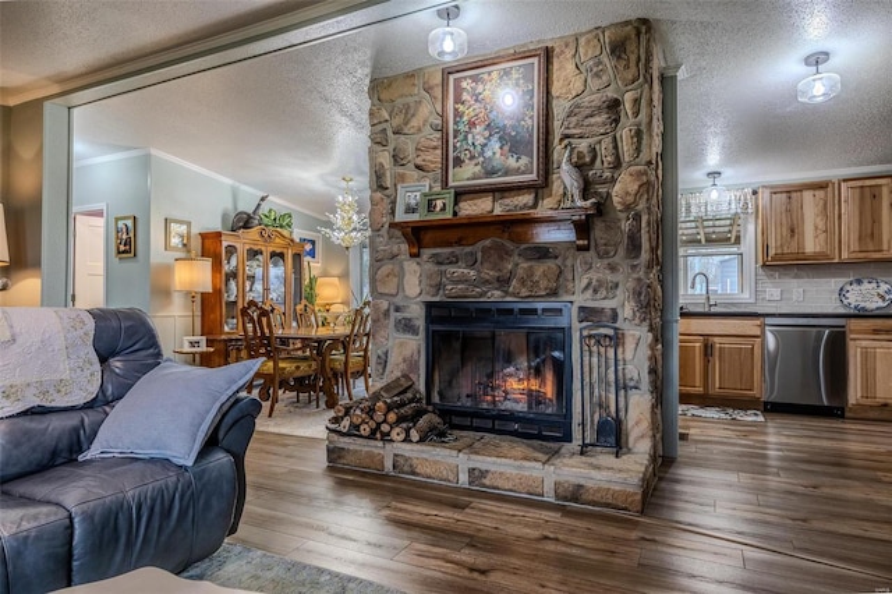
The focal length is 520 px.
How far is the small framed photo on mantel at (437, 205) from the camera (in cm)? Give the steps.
Opposite edges: (419, 203), (455, 203)
True size ≈ 22.8 cm
Size in the image = 455 - 419 = 36 px
Distance = focal length * true size / size in the image = 520 * 22.8 / 36 = 329.3 cm
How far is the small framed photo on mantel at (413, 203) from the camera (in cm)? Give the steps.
Opposite edges: (412, 182), (412, 220)
True size ≈ 24.7 cm
Size in the image = 220 - 182 = 38 px
Distance = focal length * true size / size in the image = 520 * 24.7 / 38 = 338.0 cm
